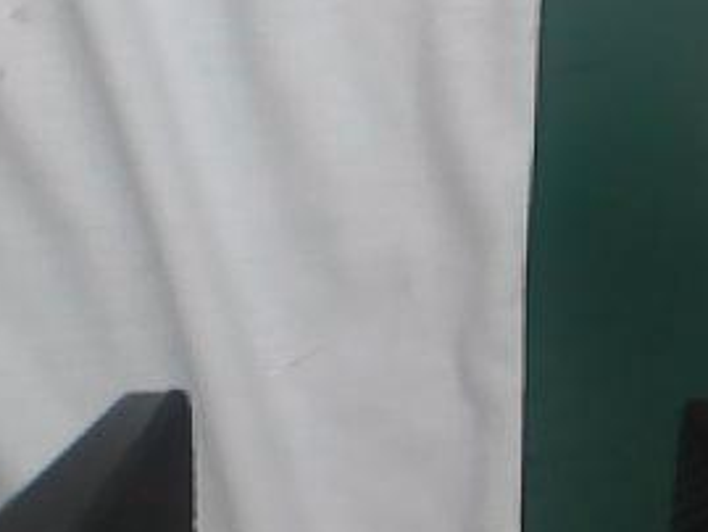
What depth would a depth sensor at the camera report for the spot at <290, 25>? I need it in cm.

28.4 cm

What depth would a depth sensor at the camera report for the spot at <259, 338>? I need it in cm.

28.7 cm

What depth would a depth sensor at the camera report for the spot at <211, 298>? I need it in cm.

28.7 cm

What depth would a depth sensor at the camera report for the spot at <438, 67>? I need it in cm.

28.0 cm

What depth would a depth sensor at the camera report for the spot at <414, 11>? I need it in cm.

28.0 cm

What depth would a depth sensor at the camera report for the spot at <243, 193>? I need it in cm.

28.5 cm

